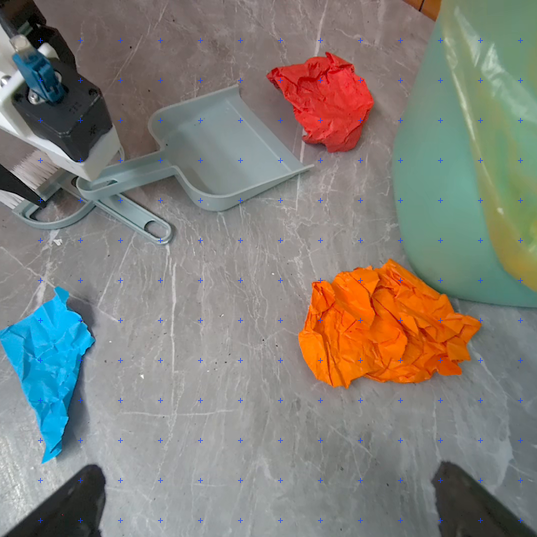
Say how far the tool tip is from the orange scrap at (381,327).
171 millimetres
